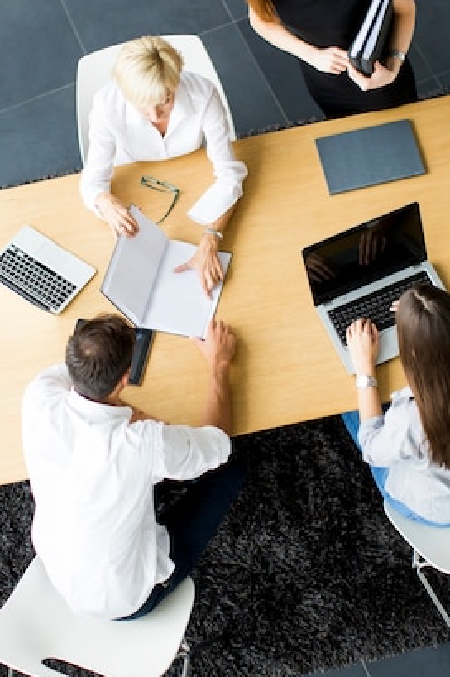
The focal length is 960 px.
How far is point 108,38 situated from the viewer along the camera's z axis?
3.71 metres

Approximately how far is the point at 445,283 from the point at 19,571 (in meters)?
1.61

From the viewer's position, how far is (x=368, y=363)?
91.9 inches

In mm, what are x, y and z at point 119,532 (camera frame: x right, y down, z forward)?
(-234, 430, 2181)

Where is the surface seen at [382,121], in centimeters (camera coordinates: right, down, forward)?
(43, -59, 260)

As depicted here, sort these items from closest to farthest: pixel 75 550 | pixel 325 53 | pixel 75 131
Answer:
pixel 75 550
pixel 325 53
pixel 75 131

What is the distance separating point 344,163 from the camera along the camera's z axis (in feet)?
8.41

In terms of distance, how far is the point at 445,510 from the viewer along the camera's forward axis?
7.64 feet

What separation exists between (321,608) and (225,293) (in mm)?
1096

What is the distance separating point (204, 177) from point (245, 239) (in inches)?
8.3

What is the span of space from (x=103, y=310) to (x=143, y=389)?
0.78 ft

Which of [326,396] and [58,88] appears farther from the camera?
[58,88]

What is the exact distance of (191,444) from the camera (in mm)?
2195

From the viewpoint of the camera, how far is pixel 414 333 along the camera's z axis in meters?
2.08

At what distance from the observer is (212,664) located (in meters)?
2.94

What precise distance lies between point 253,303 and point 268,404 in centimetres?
27

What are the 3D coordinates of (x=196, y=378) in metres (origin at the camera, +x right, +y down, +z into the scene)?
(-0.07, 0.10, 2.38)

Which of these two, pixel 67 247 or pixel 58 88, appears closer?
pixel 67 247

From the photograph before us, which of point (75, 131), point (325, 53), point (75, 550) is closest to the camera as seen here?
point (75, 550)

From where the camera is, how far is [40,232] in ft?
8.37

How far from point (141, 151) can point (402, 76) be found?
2.69 feet

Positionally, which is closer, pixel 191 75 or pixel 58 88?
pixel 191 75

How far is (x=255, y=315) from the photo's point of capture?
8.01 ft
